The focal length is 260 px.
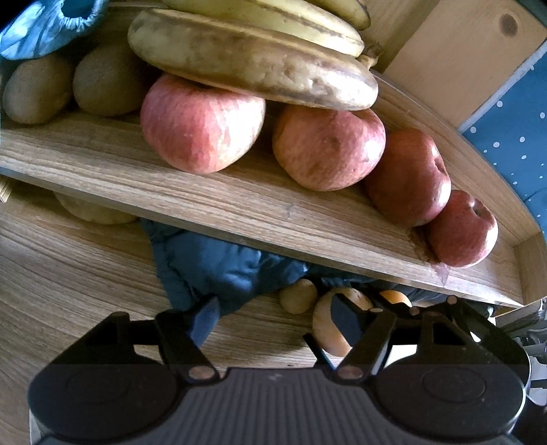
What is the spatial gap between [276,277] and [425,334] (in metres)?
0.11

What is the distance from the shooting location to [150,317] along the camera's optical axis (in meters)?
0.15

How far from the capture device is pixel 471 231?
0.482ft

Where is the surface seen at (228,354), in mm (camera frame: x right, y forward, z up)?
(-33, 160, -82)

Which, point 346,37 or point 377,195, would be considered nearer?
point 346,37

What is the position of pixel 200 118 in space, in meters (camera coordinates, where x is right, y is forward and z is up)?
(-0.032, 0.095, 0.049)

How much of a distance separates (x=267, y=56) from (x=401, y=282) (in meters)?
0.17

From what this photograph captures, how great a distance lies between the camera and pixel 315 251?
0.14 metres

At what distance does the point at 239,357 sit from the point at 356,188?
145 mm

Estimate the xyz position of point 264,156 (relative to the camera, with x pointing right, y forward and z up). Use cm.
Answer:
(-0.8, 15.5, 5.0)

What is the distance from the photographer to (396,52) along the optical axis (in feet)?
0.42

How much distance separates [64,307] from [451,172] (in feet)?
1.10

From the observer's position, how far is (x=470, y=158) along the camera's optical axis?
0.18 m

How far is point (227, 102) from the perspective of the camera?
0.10 meters

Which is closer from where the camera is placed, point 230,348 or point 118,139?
point 118,139

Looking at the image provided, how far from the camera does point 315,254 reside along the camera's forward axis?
0.468 feet

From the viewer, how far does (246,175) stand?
0.478ft

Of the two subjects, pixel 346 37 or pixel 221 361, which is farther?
pixel 221 361

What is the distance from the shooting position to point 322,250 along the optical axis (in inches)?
5.72

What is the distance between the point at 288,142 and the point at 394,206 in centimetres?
8.4

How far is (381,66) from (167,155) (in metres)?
0.15
